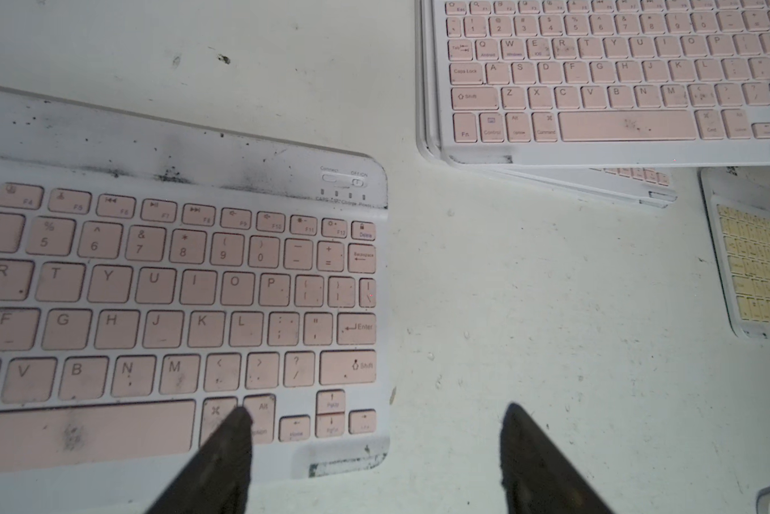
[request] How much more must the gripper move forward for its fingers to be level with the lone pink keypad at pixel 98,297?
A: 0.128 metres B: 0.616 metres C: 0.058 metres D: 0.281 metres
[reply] C
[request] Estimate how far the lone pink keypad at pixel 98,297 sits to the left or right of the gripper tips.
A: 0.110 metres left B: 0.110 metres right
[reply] A
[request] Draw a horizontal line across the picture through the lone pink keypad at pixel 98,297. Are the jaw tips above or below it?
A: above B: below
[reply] B
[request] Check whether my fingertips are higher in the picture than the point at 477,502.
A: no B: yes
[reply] B
